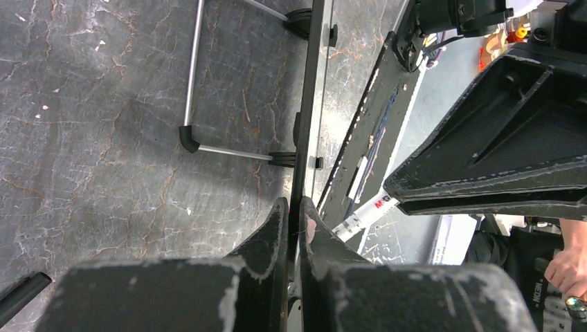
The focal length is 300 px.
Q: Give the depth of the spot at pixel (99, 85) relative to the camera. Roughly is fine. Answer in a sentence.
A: From the lens, the spot at pixel (99, 85) is about 0.22 m away.
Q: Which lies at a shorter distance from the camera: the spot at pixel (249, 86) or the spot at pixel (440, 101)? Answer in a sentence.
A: Of the spot at pixel (249, 86) and the spot at pixel (440, 101), the lower depth value goes to the spot at pixel (249, 86).
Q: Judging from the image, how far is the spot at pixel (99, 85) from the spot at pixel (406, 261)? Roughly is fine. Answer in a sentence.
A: Measured in 3D, the distance from the spot at pixel (99, 85) to the spot at pixel (406, 261) is 0.57 m.
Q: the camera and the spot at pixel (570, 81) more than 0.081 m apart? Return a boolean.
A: true
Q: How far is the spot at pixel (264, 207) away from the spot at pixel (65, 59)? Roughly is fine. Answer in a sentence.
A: The segment joining the spot at pixel (264, 207) and the spot at pixel (65, 59) has a length of 0.22 m.
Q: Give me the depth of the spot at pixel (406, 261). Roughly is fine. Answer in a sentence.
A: The spot at pixel (406, 261) appears at a camera distance of 0.59 m.
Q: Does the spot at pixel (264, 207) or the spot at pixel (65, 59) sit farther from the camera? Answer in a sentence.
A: As for the spot at pixel (264, 207) and the spot at pixel (65, 59), the farther away is the spot at pixel (264, 207).
